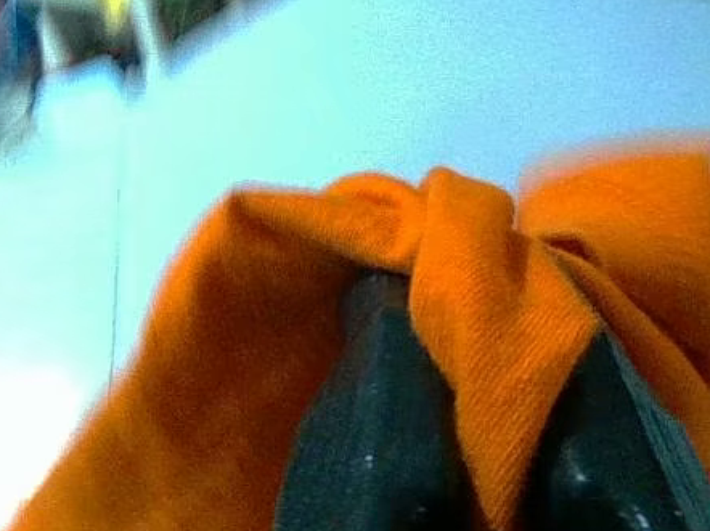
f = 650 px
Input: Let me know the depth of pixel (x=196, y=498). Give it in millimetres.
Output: Approximately 101 mm.
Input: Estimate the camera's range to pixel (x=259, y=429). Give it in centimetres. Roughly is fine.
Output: The depth is 10 cm.
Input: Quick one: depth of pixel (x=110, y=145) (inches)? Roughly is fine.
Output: Close to 16 in.
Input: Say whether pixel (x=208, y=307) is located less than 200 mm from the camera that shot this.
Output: yes
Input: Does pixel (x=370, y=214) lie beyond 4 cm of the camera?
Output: yes
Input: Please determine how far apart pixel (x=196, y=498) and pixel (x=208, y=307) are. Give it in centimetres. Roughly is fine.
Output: I get 3 cm.
